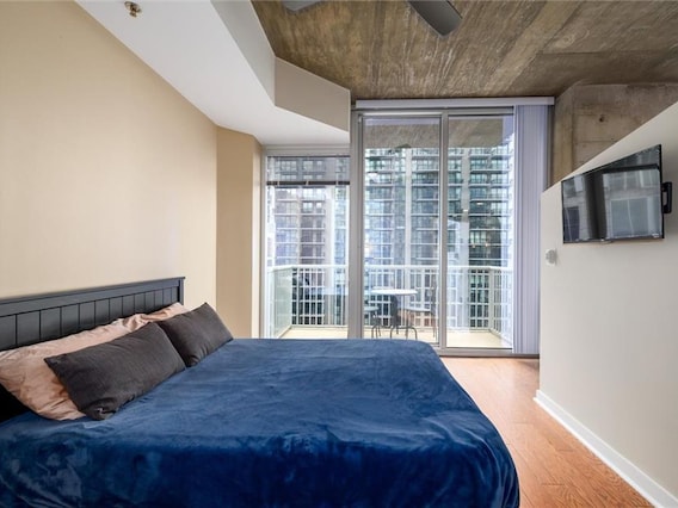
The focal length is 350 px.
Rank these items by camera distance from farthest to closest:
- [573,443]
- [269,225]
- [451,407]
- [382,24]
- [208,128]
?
[269,225], [208,128], [382,24], [573,443], [451,407]

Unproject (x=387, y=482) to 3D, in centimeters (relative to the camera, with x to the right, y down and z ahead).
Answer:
(16, 75, 114)

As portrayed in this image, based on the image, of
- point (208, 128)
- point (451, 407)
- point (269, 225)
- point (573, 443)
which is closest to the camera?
point (451, 407)

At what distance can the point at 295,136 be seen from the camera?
385 cm

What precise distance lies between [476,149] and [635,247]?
252cm

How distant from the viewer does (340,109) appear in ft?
11.8

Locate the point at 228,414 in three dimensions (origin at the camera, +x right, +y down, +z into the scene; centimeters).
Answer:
(-43, 63, 141)

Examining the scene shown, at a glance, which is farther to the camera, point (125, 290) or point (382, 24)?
point (382, 24)

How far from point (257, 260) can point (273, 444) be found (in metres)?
2.92

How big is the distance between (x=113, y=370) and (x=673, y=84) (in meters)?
5.30

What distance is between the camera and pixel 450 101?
385 cm

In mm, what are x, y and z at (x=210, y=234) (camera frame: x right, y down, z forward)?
(-1294, -201, 3617)

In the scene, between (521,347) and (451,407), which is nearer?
(451,407)

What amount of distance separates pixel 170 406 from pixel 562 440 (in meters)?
2.36

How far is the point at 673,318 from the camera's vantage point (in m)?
1.56

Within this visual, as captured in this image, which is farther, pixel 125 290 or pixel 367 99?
pixel 367 99

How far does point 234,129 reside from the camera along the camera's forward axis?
3729 mm

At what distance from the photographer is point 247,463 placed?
1.18m

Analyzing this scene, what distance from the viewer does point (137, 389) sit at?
1.60 m

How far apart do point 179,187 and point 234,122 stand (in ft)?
3.21

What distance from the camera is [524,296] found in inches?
151

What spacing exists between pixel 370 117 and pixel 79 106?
9.33 ft

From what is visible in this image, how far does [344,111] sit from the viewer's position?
362cm
